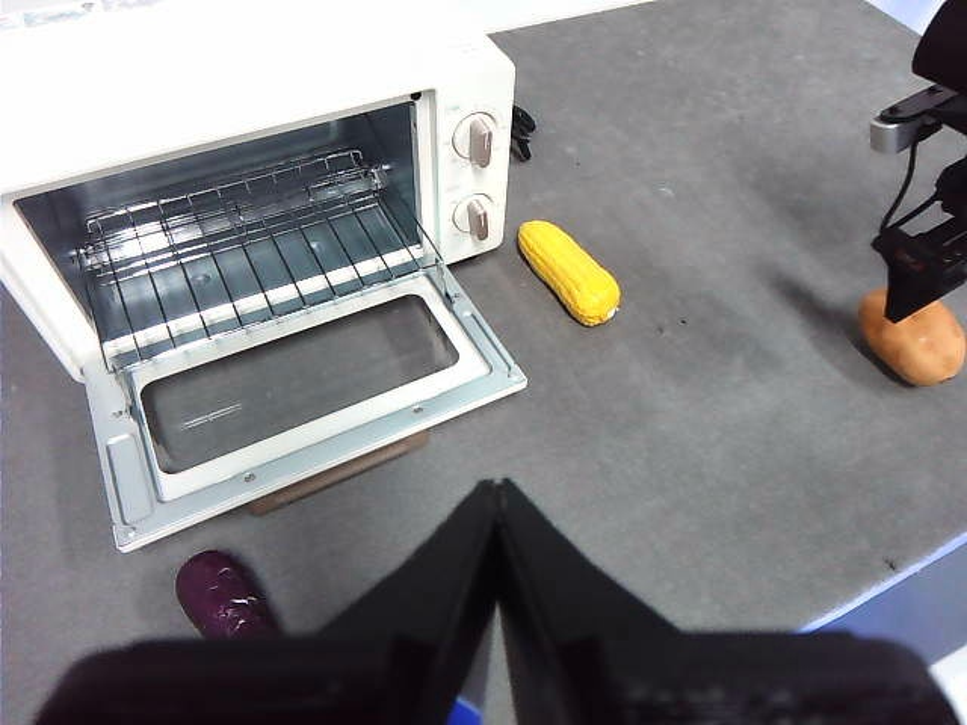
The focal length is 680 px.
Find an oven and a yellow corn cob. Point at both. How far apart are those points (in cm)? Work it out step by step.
Oven: at (259, 227), depth: about 61.8 cm
Yellow corn cob: at (570, 272), depth: about 59.5 cm
Offset in the image plane: about 28.1 cm
Depth offset = 61.8 - 59.5 = 2.3 cm
Straight-line distance = sqrt(offset in the image plane^2 + depth offset^2) = sqrt(28.1^2 + 2.3^2) = 28.2 cm
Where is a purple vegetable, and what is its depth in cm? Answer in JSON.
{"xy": [224, 594], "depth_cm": 41.8}
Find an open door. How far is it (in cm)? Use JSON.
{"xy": [304, 385], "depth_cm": 55.8}
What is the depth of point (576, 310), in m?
0.588
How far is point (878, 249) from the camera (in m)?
0.509
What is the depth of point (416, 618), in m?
0.082
